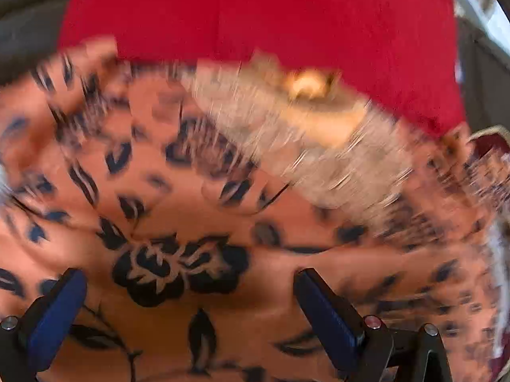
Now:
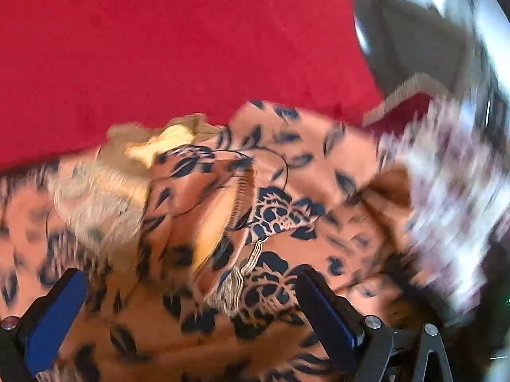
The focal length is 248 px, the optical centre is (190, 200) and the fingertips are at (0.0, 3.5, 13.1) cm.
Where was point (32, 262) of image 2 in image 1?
[157, 136]
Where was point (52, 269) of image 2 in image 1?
[184, 149]
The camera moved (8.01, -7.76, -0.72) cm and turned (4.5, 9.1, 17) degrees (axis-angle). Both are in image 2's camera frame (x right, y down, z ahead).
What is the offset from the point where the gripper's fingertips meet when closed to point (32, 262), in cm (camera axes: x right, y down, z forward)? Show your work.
Match in image 1: (157, 136)
Lens distortion: too large to triangulate
Depth by eye: about 18.9 cm
Right of the camera: about -14.6 cm
Down from the camera: about 5.7 cm
From the fingertips = (right, down, depth) - fingertips = (-14.6, 5.7, 18.9) - (0.0, 3.5, 13.1) = (-14.6, 2.2, 5.8) cm
Would the fingertips close on that exact spot? no
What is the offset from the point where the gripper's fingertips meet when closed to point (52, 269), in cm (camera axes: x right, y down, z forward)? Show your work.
Match in image 1: (184, 149)
Lens distortion: too large to triangulate
Depth by eye: about 18.9 cm
Right of the camera: about -12.2 cm
Down from the camera: about 6.2 cm
From the fingertips = (right, down, depth) - fingertips = (-12.2, 6.2, 18.9) - (0.0, 3.5, 13.1) = (-12.2, 2.7, 5.8) cm
Would the fingertips close on that exact spot? no
